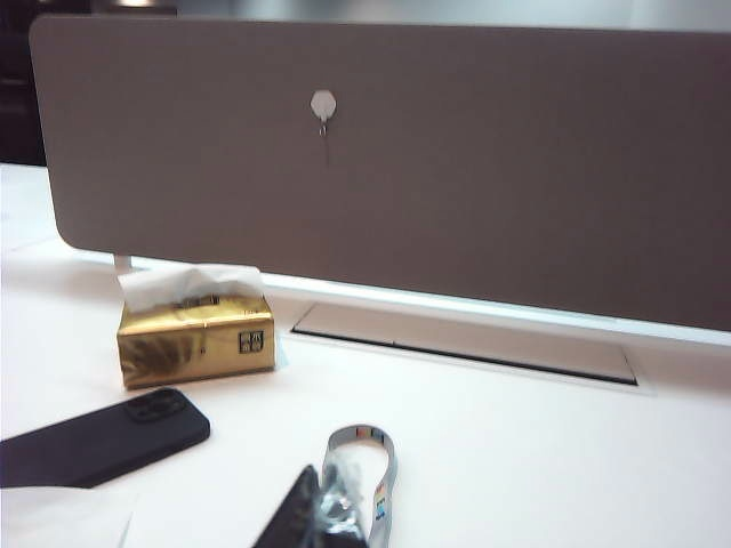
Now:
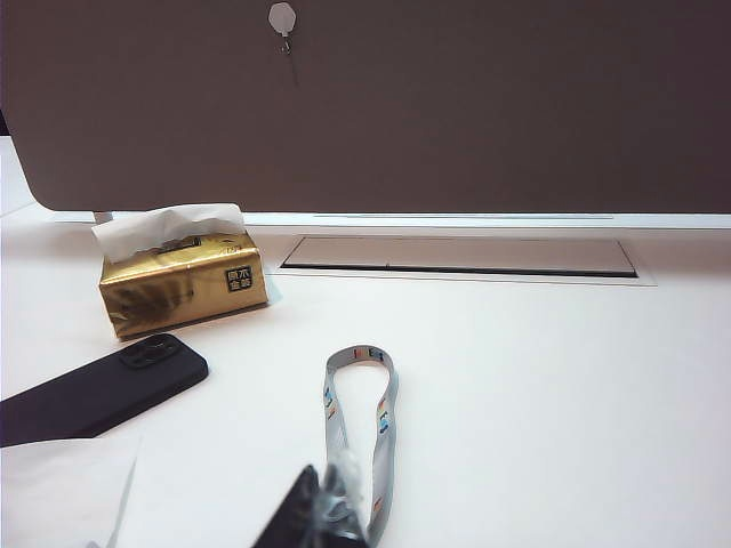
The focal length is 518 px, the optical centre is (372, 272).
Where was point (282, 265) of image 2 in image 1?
[292, 330]
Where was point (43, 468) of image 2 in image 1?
[39, 515]
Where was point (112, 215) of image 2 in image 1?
[131, 260]
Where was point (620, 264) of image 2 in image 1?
[621, 370]
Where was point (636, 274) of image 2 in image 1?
[636, 382]
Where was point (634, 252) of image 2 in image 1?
[635, 360]
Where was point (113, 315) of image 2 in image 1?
[124, 364]
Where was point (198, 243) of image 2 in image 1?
[216, 302]
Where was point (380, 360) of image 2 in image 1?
[381, 442]
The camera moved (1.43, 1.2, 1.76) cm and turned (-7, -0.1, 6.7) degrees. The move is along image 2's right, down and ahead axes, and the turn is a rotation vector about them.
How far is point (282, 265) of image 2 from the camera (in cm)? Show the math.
Same point in image 1: (292, 330)
Lens distortion: small
Corrected for the turn = (292, 330) rotated by (7, 0.1, -6.7) degrees = (297, 275)
Disparity in x = 297 − 282 = 15 px
Pixels from centre = 297 − 372 = -75 px
Depth = (focal length × move right − pixels from centre × move ahead) ÷ disparity = (518 × 1.43 − (-75) × 1.76) ÷ 15 = (740.74 − (-132)) ÷ 15 = 872.74 ÷ 15 = 58.2 cm
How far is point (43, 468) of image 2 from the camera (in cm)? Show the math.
Same point in image 1: (39, 515)
Lens distortion: small
Corrected for the turn = (39, 515) rotated by (7, 0.1, -6.7) degrees = (83, 476)
Disparity in x = 83 − 43 = 40 px
Pixels from centre = 83 − 372 = -289 px
Depth = (focal length × move right − pixels from centre × move ahead) ÷ disparity = (518 × 1.43 − (-289) × 1.76) ÷ 40 = (740.74 − (-508.64)) ÷ 40 = 1249.38 ÷ 40 = 31.2 cm
